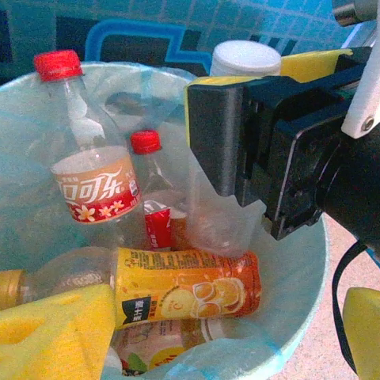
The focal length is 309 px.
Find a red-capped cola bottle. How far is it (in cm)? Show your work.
Pixel: (89, 183)
Edges: (50, 163), (125, 141)
Size in the image = √((125 - 50)² + (163 - 141)²) = 78 px
Actual size ≈ 6.2 cm
Distance = focal length × actual size / size in the image = 309 × 6.2 / 78 = 24.6 cm
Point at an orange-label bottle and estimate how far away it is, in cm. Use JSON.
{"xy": [184, 289], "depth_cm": 24.2}
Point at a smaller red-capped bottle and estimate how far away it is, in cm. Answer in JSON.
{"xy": [151, 190], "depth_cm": 33.1}
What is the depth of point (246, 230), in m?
0.255
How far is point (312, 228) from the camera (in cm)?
25.1
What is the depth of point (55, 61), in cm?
21.0
